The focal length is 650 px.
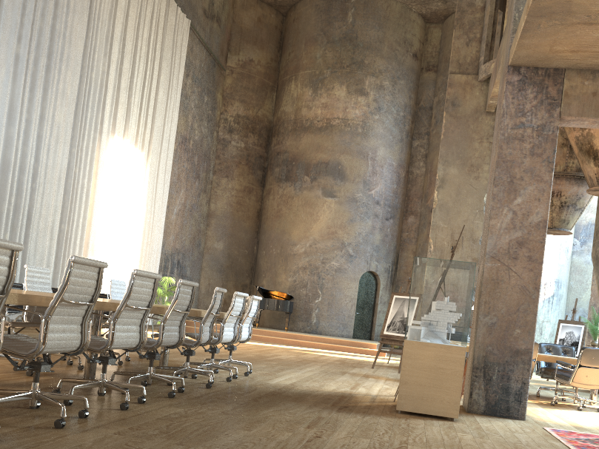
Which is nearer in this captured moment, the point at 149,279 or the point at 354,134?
the point at 149,279

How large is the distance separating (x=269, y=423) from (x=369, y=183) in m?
17.3

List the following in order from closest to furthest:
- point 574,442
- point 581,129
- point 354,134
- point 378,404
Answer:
point 574,442 → point 378,404 → point 581,129 → point 354,134

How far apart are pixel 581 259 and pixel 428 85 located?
25.9 ft

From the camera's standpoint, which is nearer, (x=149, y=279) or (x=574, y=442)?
(x=149, y=279)

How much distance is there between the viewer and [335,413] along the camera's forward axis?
569 centimetres

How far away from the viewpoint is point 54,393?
3.99 m

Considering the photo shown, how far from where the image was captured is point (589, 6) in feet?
19.8

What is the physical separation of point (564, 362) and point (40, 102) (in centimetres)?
999

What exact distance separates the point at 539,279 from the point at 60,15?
10.0 metres

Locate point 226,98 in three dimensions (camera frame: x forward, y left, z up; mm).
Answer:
(22868, 2495, 4239)

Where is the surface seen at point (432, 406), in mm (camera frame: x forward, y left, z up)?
(6119, -1281, -1751)

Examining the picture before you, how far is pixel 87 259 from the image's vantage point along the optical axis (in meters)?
3.94

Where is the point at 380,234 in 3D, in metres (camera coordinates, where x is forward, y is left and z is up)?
(21.71, -2.70, -0.33)

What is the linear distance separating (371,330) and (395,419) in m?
16.0

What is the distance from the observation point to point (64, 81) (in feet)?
42.5

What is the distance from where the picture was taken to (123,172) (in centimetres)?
1546

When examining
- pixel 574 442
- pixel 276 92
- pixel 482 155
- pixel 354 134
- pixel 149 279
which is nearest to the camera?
pixel 149 279

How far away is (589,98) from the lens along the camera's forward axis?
7.24 metres

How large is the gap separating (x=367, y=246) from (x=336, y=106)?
15.3ft

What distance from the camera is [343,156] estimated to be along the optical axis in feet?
70.7

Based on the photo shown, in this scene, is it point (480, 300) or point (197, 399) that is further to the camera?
point (480, 300)

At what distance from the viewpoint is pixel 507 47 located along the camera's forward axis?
7686mm
